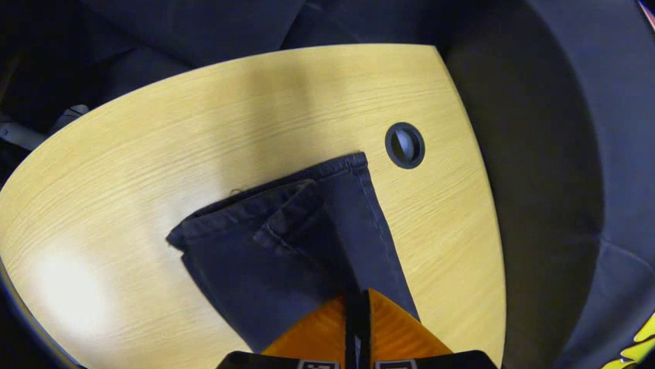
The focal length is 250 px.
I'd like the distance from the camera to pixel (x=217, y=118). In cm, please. 20.1
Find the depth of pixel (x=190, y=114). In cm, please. 19.2
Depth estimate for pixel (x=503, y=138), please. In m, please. 0.262
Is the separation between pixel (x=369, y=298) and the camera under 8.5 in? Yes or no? Yes.
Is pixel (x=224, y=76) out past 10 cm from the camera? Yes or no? Yes.
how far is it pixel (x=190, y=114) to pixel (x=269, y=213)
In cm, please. 12.5
